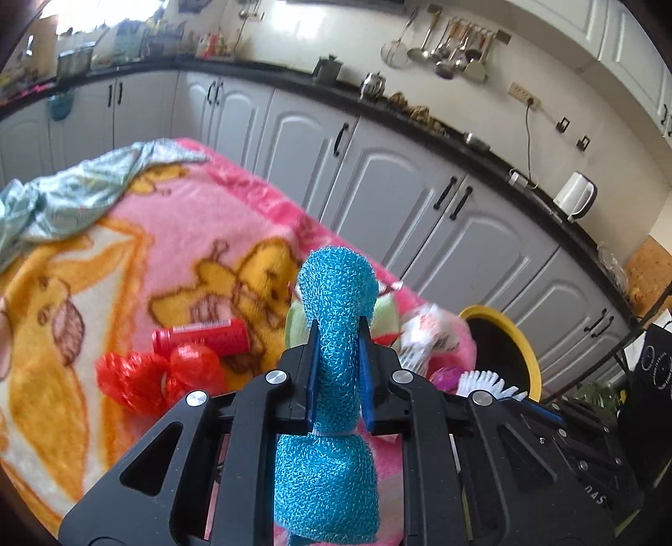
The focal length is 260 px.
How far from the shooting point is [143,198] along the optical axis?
12.98 inches

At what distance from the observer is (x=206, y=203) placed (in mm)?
373

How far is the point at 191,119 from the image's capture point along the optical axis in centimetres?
113.4

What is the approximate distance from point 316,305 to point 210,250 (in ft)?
0.834

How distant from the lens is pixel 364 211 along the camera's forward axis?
0.919 metres

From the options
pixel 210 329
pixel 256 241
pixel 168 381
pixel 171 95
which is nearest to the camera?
pixel 168 381

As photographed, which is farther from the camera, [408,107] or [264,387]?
[408,107]

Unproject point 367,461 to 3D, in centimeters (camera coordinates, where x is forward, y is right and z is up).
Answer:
(9.1, 1.4, -8.7)

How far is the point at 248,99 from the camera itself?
91.6 cm

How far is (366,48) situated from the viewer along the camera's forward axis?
102.7cm

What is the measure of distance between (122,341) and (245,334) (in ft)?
0.439

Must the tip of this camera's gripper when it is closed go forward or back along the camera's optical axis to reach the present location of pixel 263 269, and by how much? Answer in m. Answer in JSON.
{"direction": "forward", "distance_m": 0.174}

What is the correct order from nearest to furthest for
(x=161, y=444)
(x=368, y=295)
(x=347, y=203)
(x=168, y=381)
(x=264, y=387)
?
(x=161, y=444), (x=264, y=387), (x=368, y=295), (x=168, y=381), (x=347, y=203)

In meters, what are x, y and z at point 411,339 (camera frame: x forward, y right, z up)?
(0.250, 0.077, -0.074)

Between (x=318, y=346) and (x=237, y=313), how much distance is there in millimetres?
190

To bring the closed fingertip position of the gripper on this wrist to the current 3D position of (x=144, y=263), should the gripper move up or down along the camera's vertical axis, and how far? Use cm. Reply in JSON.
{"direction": "up", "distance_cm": 3.9}

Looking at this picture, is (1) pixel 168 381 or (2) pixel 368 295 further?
(1) pixel 168 381

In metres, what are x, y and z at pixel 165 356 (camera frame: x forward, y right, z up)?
(0.176, -0.146, -0.077)

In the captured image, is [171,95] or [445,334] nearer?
[445,334]

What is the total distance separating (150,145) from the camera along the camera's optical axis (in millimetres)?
452

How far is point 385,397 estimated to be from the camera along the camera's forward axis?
0.071 metres

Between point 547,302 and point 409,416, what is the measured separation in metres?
0.966

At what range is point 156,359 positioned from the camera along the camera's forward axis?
15.0cm

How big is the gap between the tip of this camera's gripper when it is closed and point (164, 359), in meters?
0.137

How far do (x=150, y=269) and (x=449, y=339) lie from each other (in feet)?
1.180

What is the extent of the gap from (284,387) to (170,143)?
66.0 centimetres

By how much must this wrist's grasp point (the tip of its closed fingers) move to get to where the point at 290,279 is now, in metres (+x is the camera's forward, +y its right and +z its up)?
(0.194, -0.057, 0.020)
